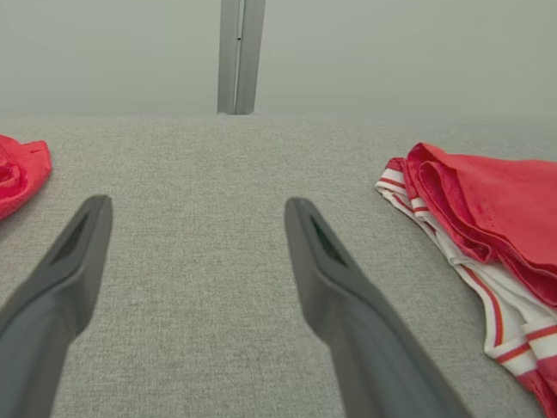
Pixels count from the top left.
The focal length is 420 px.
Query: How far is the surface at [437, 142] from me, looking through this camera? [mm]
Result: About 466 mm from the camera.
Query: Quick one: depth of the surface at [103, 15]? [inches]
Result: Roughly 25.9 in.
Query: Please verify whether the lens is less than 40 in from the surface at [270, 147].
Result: yes
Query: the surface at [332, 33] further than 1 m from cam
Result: no
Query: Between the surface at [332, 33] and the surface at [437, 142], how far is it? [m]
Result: Roughly 0.409 m in a straight line.
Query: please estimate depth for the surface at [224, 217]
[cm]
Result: Close to 30.8 cm.
